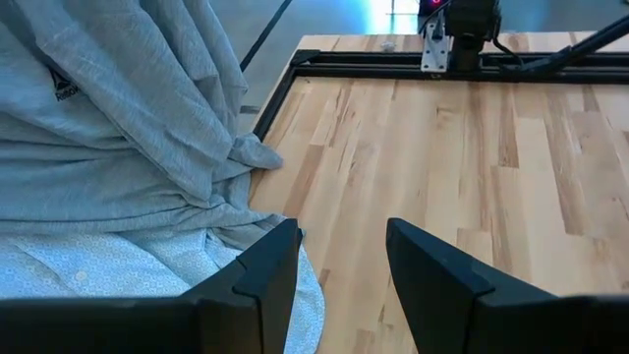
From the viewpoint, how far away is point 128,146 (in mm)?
401

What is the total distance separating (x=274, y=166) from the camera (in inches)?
22.79

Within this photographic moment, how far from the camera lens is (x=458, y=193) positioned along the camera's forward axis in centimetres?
48.7

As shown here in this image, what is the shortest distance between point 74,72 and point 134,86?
2.28 inches

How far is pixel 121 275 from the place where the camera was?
1.209 ft

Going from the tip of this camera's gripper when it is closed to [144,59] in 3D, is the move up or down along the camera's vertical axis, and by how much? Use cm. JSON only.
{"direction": "up", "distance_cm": 15.4}

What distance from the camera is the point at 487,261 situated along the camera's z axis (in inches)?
16.42

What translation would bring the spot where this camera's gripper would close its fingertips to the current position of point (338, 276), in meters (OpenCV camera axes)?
(0.020, 0.115, 0.330)

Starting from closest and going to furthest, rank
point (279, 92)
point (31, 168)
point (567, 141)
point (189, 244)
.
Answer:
point (31, 168) < point (189, 244) < point (567, 141) < point (279, 92)

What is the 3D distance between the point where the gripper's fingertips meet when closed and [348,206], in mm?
400

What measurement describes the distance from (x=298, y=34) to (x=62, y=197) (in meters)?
2.497

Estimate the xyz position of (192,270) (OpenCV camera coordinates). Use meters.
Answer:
(-0.152, 0.111, 0.386)

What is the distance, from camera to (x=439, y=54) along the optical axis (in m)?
0.659

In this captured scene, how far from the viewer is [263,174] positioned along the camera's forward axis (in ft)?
1.896

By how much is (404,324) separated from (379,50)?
603 mm

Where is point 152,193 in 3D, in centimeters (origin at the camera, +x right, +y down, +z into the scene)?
(-21.7, 1.8, 41.9)

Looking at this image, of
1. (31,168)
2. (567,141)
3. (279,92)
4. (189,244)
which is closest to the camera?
(31,168)

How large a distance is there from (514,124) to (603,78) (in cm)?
19.7

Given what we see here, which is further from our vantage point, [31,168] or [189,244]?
[189,244]

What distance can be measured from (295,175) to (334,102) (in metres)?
0.202

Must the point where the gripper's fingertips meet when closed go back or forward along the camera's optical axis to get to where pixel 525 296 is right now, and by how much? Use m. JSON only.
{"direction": "back", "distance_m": 0.051}

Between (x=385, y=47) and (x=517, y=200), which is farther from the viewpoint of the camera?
(x=385, y=47)

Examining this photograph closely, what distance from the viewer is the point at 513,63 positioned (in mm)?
633

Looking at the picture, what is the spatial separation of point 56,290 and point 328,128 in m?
0.471

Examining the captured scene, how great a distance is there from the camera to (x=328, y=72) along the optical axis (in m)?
0.727

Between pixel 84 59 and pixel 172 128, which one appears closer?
pixel 84 59

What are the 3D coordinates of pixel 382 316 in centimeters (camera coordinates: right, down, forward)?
(8.3, 17.1, 39.8)
